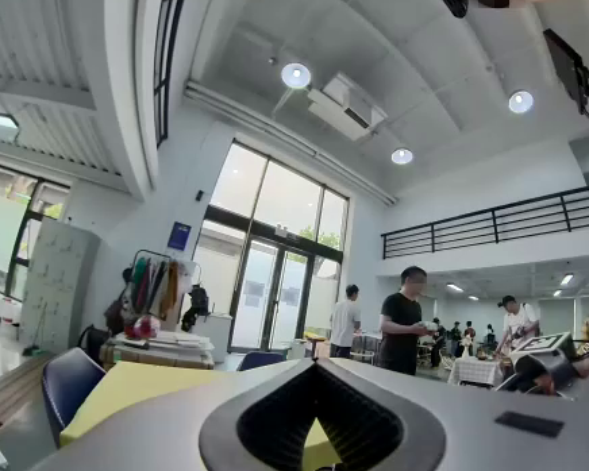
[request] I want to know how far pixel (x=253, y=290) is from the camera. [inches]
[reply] 157.9
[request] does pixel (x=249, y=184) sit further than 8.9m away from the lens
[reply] No.
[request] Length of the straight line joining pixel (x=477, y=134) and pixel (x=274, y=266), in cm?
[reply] 621.4
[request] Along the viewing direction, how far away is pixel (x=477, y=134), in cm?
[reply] 400.9
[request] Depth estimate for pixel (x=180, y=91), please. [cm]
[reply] 341.5
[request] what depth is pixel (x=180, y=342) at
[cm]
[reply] 202.2
